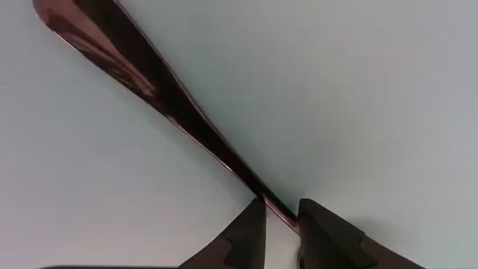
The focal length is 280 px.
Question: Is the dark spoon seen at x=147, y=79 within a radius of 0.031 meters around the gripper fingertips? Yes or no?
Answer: no

